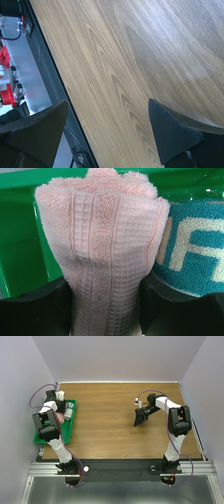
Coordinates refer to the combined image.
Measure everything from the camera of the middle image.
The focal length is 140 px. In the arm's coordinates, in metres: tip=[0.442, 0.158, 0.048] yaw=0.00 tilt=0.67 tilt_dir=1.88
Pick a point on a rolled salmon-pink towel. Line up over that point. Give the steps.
Rolled salmon-pink towel: pixel (105, 248)
Where the gripper would land: (107, 268)
Offset right in the picture ≈ 0.018 m
Offset up in the picture ≈ 0.037 m
Picture right, in the arm's axes = (cos(yaw), sin(yaw)) = (cos(0.00), sin(0.00)) = (1.000, 0.000)
Picture up, in the arm's axes = (-sin(yaw), cos(yaw)) = (0.000, 1.000)
Move = offset right * picture right + offset up * picture up = 0.018 * (1.000, 0.000) + 0.037 * (0.000, 1.000) = (0.018, 0.037) m
New position = tip + move = (0.442, 0.158) + (0.018, 0.037) = (0.460, 0.195) m
Length of the move = sqrt(0.018^2 + 0.037^2) = 0.041 m
Lined up before moving (within 0.02 m)? 0.041 >= 0.02, so no
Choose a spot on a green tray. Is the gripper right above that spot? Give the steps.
Green tray: pixel (21, 238)
Where the gripper would land: (107, 268)
Offset right in the picture ≈ -0.106 m
Offset up in the picture ≈ 0.031 m
Picture right, in the arm's axes = (cos(yaw), sin(yaw)) = (cos(0.00), sin(0.00)) = (1.000, 0.000)
Picture up, in the arm's axes = (-sin(yaw), cos(yaw)) = (0.000, 1.000)
Move = offset right * picture right + offset up * picture up = -0.106 * (1.000, 0.000) + 0.031 * (0.000, 1.000) = (-0.106, 0.031) m
New position = tip + move = (0.442, 0.158) + (-0.106, 0.031) = (0.336, 0.189) m
Length of the move = sqrt((-0.106)^2 + 0.031^2) = 0.110 m
Lined up (within 0.02 m)? 0.110 >= 0.02, so no
